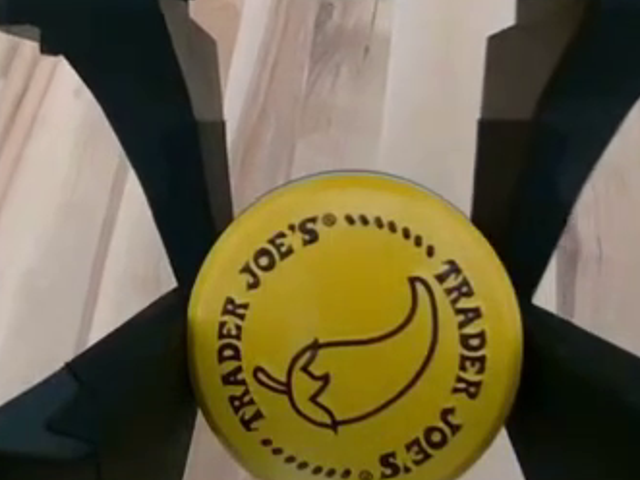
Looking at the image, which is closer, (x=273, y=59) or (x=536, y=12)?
(x=536, y=12)

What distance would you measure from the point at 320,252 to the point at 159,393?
0.029 metres

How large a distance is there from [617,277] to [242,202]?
0.186 m

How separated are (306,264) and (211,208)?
3.2 centimetres

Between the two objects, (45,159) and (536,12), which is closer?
(536,12)

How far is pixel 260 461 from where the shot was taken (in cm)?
9.1

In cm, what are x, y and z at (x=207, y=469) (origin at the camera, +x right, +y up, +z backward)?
(-5.1, -10.3, -28.6)

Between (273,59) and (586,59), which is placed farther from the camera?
(273,59)

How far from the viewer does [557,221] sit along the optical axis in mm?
115

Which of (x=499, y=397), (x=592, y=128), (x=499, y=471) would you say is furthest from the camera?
(x=499, y=471)

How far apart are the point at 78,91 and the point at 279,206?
0.303 m

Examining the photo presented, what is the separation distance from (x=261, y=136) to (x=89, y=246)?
4.23 inches

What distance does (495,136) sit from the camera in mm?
129

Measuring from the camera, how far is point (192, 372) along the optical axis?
0.090 metres

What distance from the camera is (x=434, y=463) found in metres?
0.089

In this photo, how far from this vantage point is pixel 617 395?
0.072m

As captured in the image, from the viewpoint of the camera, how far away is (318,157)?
0.331 metres

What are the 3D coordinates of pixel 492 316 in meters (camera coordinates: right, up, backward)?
(0.024, -0.010, -0.088)

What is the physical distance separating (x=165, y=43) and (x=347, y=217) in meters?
0.040

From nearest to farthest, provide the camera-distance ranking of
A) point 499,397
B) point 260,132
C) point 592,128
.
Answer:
point 499,397, point 592,128, point 260,132

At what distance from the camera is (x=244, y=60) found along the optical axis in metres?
0.351

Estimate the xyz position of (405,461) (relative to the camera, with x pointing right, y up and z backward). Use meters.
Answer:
(0.012, -0.031, -0.089)

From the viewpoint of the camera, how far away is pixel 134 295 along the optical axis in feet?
1.025
